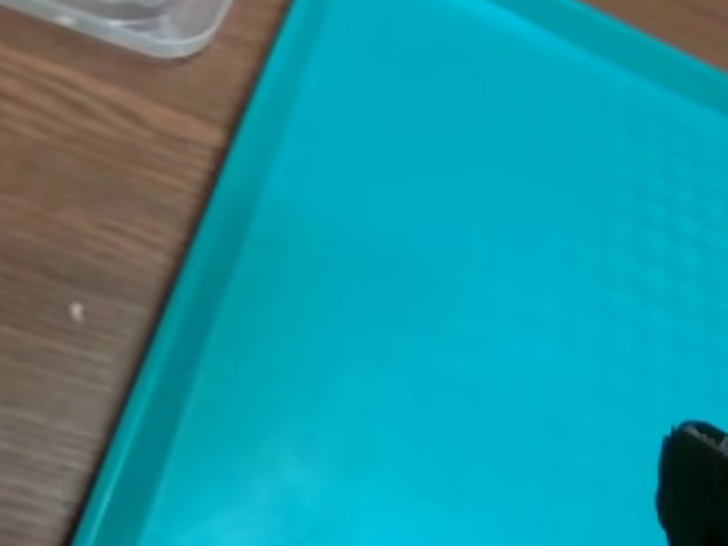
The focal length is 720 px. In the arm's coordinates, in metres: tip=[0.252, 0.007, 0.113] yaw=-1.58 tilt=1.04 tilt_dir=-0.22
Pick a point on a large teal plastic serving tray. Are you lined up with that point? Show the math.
Large teal plastic serving tray: at (531, 262)
Going straight down, the gripper lands at: (164, 540)
Error right in the image ≈ 0.133 m
Error up in the image ≈ 0.107 m
Image right, in the arm's axes = (cos(yaw), sin(yaw)) = (cos(-1.58), sin(-1.58)) = (-0.009, -1.000)
Image up, in the arm's axes = (-sin(yaw), cos(yaw)) = (1.000, -0.009)
Move = error right · image right + error up · image up = 0.133 · (-0.009, -1.000) + 0.107 · (1.000, -0.009) = (0.106, -0.134) m
Goal = tip + move = (0.252, 0.007) + (0.106, -0.134) = (0.358, -0.127) m
Distance to move = √(0.106² + (-0.134)²) = 0.171 m
Lined up (within 0.02 m)? 0.171 ≥ 0.02, so no
